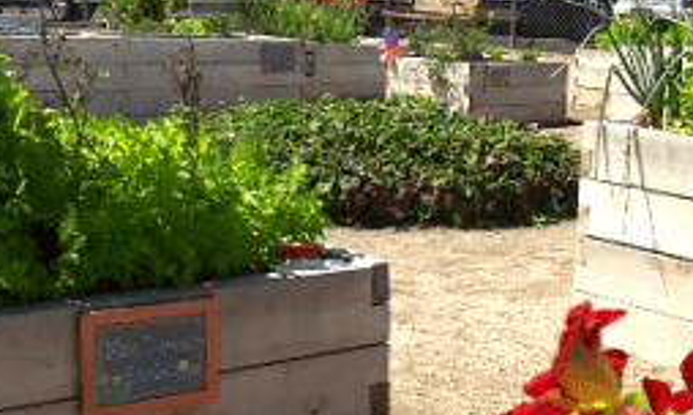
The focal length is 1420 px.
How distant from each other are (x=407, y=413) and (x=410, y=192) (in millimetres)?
3429

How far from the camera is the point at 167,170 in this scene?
3378mm

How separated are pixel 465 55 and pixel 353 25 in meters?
1.04

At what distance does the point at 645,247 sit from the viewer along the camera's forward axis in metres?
4.87

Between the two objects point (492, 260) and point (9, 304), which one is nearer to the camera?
point (9, 304)

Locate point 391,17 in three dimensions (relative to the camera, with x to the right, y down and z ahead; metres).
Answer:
(0.56, -2.32, 17.50)

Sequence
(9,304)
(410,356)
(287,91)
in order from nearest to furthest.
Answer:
1. (9,304)
2. (410,356)
3. (287,91)

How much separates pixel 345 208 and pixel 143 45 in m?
4.01

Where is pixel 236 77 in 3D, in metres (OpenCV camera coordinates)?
(-0.88, -1.04, 11.71)

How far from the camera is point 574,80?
13.0 m

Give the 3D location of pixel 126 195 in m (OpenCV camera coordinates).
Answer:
(-0.50, -0.03, 3.34)

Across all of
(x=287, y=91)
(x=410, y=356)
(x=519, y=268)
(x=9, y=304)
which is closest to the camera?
(x=9, y=304)

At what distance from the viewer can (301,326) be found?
347 centimetres

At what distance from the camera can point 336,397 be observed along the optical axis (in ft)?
11.7

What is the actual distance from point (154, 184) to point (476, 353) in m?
2.12

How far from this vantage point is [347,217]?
7.82 m

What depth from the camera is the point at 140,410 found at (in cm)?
324

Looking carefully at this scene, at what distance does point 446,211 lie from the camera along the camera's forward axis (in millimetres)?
7769

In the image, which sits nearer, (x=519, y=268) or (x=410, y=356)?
(x=410, y=356)

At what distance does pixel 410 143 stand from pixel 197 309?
5.00 m

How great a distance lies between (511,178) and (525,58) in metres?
5.39

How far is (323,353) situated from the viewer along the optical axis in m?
3.52

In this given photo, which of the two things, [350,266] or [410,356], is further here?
[410,356]
